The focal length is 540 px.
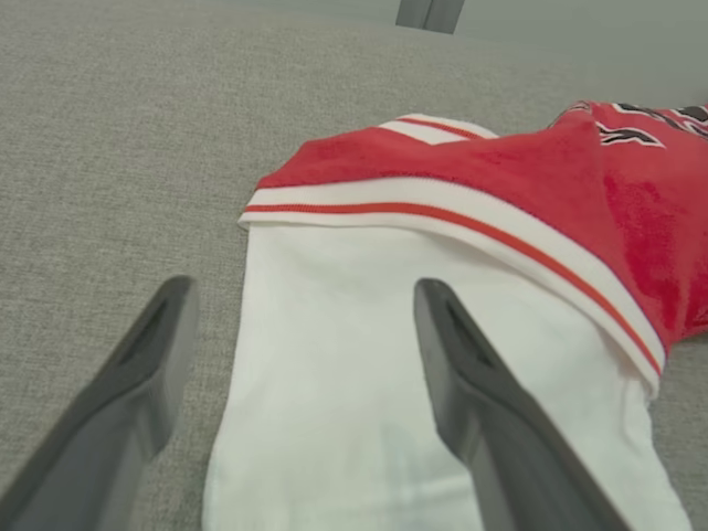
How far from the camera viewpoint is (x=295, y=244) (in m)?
0.190

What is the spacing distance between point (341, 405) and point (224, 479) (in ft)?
0.128

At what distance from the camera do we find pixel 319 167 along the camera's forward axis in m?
0.198

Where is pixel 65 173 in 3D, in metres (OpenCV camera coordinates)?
(-0.112, -0.036, 0.196)

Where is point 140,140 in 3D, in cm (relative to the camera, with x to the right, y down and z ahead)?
(-9.0, -5.3, 21.9)

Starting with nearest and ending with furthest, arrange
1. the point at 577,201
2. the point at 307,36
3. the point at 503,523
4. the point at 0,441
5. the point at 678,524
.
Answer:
the point at 503,523, the point at 0,441, the point at 678,524, the point at 577,201, the point at 307,36

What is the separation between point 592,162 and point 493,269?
0.182ft

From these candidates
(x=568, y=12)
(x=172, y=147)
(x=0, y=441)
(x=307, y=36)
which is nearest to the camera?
(x=0, y=441)

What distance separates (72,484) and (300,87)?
9.60 inches

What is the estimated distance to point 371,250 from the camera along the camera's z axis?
0.183 m

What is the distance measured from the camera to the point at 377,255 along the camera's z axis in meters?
0.182

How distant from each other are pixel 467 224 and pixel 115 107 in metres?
0.166

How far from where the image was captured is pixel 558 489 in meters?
0.068

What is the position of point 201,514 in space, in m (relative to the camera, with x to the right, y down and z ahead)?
(-0.039, 0.064, 0.132)

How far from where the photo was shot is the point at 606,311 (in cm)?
16.7

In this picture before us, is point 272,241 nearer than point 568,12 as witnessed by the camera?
Yes

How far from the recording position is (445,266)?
6.93 inches

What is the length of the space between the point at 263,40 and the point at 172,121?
10.7cm

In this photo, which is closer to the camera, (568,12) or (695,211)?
(695,211)

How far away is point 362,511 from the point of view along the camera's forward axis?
0.458 feet

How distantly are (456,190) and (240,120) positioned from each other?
11.6 cm

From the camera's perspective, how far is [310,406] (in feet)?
0.506
